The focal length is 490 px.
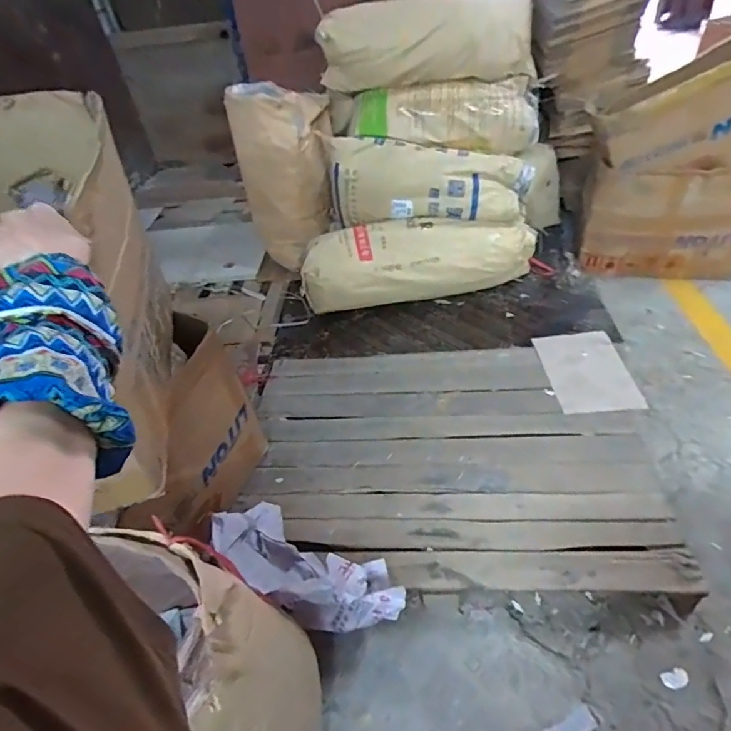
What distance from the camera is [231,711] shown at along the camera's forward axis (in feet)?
2.13

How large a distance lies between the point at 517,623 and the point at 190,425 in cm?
87.8

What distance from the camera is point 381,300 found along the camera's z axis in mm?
1865

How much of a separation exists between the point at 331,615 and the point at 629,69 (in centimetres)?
212.4

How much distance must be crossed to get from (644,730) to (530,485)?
51.3cm

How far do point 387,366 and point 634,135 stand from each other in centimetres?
117.4

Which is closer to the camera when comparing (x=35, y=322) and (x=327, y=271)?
(x=35, y=322)

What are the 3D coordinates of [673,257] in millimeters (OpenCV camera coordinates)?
(1234, -433, 1952)

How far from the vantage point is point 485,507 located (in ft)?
3.95

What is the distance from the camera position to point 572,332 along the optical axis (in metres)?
1.71

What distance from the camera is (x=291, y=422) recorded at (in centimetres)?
151.0

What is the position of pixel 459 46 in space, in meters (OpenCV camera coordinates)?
(0.321, -1.085, 1.657)

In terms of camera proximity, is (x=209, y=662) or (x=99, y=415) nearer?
(x=99, y=415)

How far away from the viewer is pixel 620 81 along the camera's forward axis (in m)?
1.84

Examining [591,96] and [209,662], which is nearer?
[209,662]

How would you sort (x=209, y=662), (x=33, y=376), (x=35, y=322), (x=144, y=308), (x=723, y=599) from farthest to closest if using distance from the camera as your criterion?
1. (x=723, y=599)
2. (x=144, y=308)
3. (x=209, y=662)
4. (x=35, y=322)
5. (x=33, y=376)

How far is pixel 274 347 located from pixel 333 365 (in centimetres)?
30.2

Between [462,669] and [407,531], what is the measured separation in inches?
12.09

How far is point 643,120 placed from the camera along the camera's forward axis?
5.413 feet

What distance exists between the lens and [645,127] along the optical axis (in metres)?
1.66

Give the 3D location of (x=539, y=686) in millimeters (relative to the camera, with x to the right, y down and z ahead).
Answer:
(362, 668, 1013)

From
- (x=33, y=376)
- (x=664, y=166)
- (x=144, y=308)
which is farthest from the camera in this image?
(x=664, y=166)

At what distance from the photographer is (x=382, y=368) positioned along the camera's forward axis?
1.65 m
